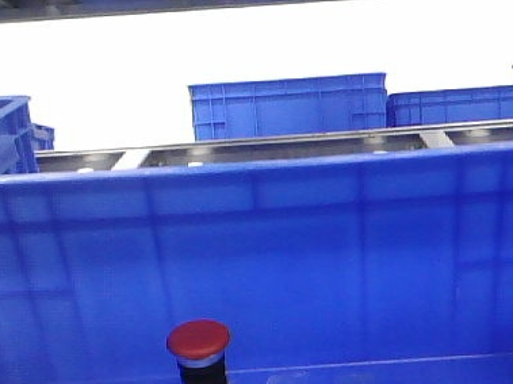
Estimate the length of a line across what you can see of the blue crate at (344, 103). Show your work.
Physical span ≈ 41.5 cm
Edge pixels: (192, 113), (384, 100)
Span in the image = √((384 - 192)² + (113 - 100)²) = 192 px
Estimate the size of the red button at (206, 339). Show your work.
Physical span ≈ 3.7 cm
Edge pixels: (168, 339), (229, 339)
Span in the image = 229 - 168 = 61 px
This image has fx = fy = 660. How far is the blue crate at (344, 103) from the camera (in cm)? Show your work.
Distance from the camera = focal length · physical span / span in the image = 660 · 41.5 / 192 = 142.7 cm
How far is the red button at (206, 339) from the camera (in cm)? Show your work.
Distance from the camera = focal length · physical span / span in the image = 660 · 3.7 / 61 = 40.0 cm
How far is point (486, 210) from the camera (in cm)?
44.5
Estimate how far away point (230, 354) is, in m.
0.49
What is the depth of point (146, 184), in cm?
43.1
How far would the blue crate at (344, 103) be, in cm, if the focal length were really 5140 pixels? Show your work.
Distance from the camera = focal length · physical span / span in the image = 5140 · 41.5 / 192 = 1111.0 cm
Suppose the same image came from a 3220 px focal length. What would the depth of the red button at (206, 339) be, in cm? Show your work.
Distance from the camera = focal length · physical span / span in the image = 3220 · 3.7 / 61 = 195.3 cm
